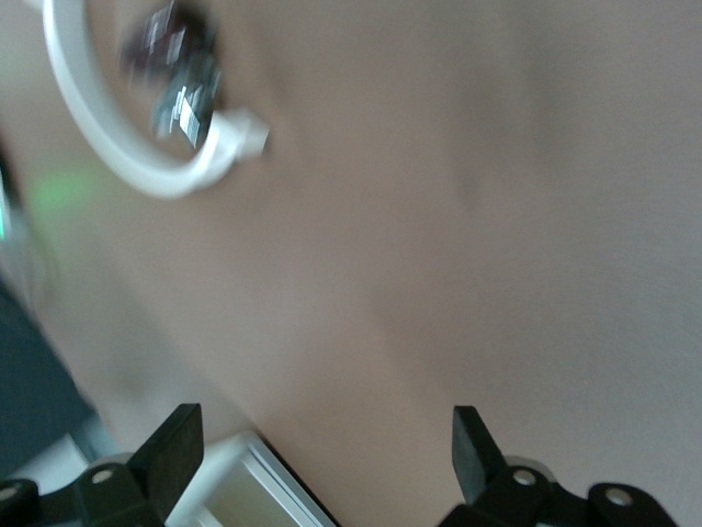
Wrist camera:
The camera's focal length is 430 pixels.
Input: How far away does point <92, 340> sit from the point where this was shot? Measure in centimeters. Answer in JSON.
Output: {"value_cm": 57.0}
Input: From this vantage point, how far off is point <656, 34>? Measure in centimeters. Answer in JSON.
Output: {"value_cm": 15.8}
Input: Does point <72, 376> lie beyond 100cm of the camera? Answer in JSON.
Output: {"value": false}
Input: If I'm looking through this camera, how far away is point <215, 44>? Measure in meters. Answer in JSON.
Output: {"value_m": 0.254}
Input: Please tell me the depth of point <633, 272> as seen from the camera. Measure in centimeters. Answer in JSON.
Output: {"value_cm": 20.0}
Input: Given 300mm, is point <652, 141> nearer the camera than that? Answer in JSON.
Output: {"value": true}
